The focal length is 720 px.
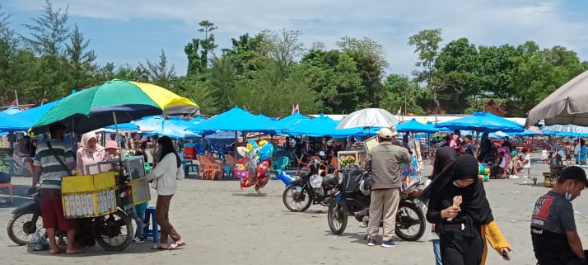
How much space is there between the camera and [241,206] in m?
16.2

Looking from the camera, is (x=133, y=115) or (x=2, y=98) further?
(x=2, y=98)

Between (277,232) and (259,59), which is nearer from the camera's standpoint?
(277,232)

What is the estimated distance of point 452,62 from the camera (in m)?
78.8

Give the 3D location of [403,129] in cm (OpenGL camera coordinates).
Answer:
(502, 15, -3281)

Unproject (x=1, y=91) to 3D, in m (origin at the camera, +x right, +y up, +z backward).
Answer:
(-15.93, 2.24, -40.46)

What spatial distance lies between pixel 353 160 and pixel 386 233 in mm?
10328

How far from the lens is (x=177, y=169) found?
389 inches

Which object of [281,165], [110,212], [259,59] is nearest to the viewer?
[110,212]

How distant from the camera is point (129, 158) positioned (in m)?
10.1

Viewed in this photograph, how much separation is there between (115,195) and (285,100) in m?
43.2

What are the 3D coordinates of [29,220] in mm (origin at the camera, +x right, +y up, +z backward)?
(-3812, -1261, -10665)

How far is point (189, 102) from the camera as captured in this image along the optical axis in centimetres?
1059

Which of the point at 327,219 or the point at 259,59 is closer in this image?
the point at 327,219

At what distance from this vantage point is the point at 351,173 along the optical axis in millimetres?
11624

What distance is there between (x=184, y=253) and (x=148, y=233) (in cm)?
122

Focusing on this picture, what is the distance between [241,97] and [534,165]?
23390 mm

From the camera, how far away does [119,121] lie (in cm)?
1246

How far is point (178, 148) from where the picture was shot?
31.5 m

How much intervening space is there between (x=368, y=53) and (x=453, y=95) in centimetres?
1163

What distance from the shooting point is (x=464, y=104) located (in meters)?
78.8

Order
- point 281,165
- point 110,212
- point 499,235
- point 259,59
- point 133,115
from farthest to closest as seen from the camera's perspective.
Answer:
point 259,59 → point 281,165 → point 133,115 → point 110,212 → point 499,235

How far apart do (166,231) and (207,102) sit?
147 ft
